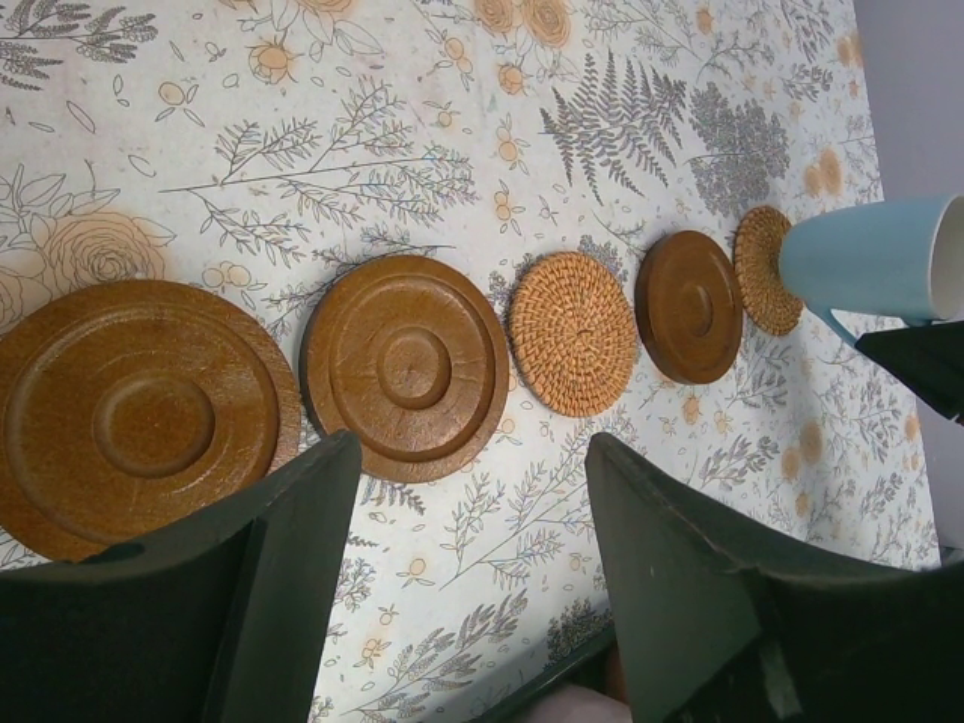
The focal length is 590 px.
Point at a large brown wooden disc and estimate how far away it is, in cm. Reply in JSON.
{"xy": [148, 398], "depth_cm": 22.0}
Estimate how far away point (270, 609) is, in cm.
9.0
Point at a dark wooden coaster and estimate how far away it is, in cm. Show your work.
Location: (402, 368)
Edge pixels: (330, 291), (486, 442)
Apparent span = sqrt((486 - 330)^2 + (442 - 291)^2) = 217 px
Actual span ≈ 10.7 cm
Distance = focal length * actual span / apparent span = 590 * 10.7 / 217 = 29.1 cm
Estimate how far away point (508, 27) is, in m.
0.339
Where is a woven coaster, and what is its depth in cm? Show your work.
Location: (570, 320)
Edge pixels: (573, 253), (573, 416)
Apparent span = 416 - 253 = 163 px
Actual span ≈ 9.7 cm
Distance = focal length * actual span / apparent span = 590 * 9.7 / 163 = 35.1 cm
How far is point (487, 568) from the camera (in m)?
0.312
